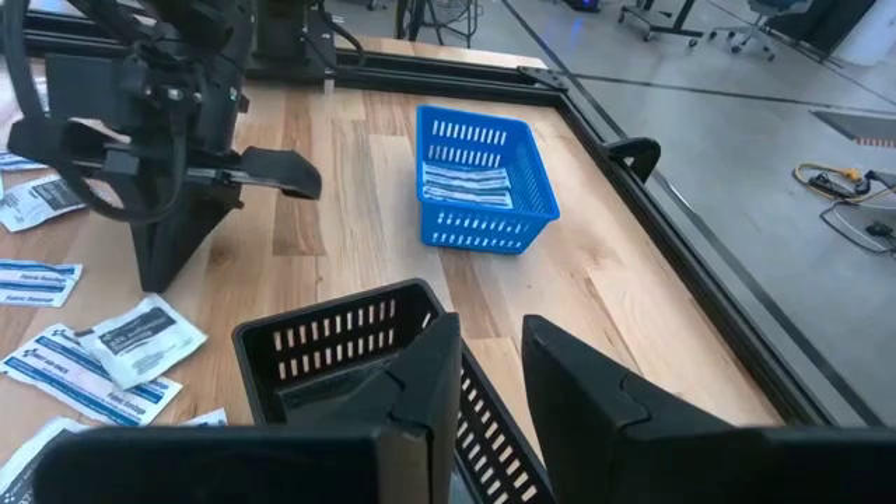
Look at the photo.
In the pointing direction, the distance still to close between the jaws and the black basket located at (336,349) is 0.14 m.
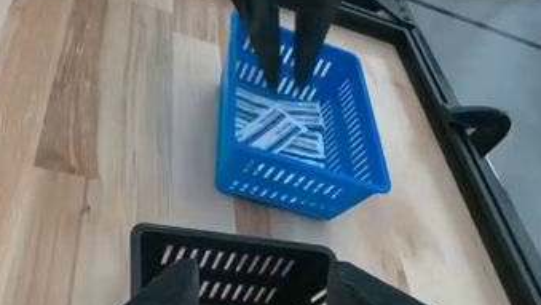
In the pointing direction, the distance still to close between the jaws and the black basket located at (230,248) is 0.14 m.
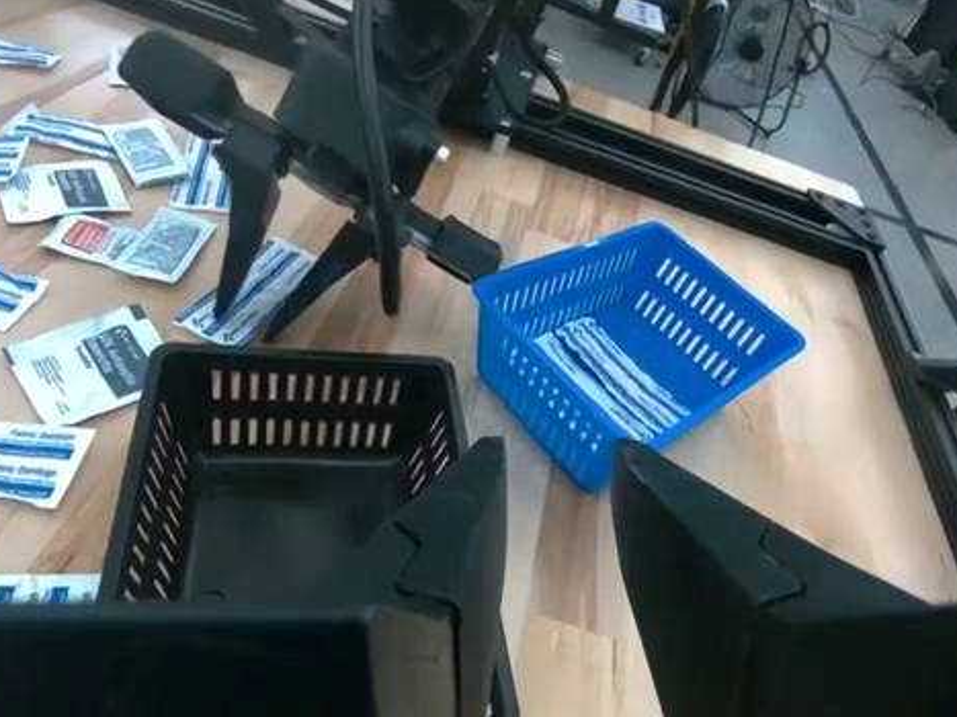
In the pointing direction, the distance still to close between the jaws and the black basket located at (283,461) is 0.15 m.
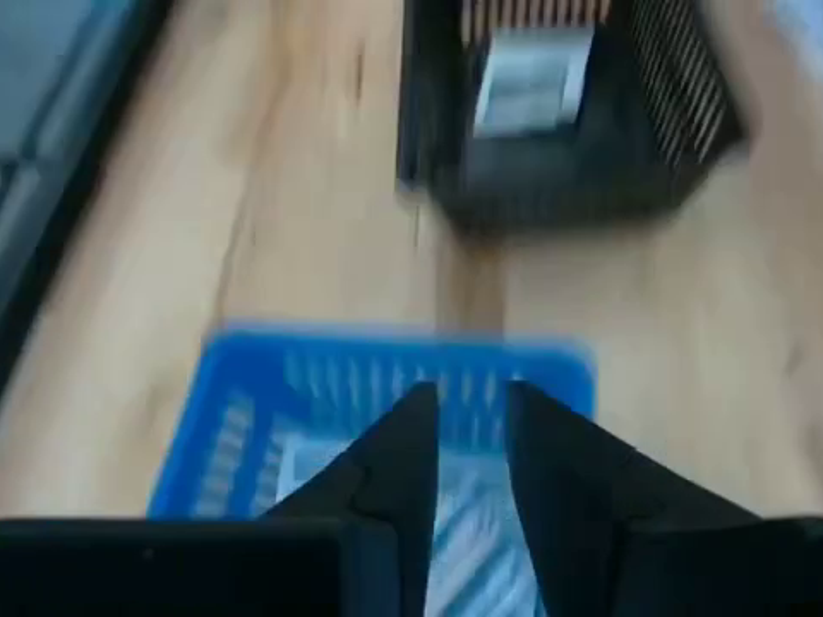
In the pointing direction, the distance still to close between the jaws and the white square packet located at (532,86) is 0.19 m.
